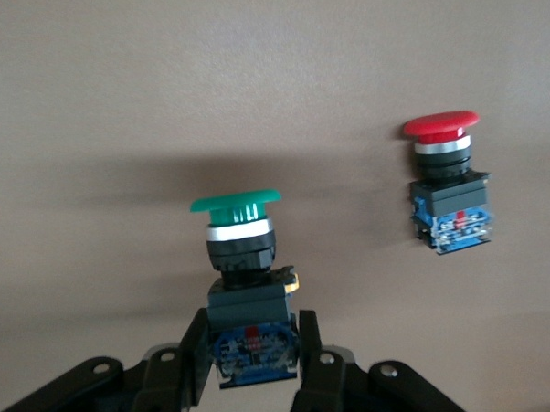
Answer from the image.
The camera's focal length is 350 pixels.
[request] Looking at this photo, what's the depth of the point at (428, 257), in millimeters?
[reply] 232mm.
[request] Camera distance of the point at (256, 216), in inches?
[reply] 6.1in.
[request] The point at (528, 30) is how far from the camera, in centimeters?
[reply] 20.3cm.
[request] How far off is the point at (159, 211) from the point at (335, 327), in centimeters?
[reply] 13.9cm.
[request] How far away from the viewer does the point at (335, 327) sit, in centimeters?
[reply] 23.9cm.
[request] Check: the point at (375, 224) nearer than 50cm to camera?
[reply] Yes.
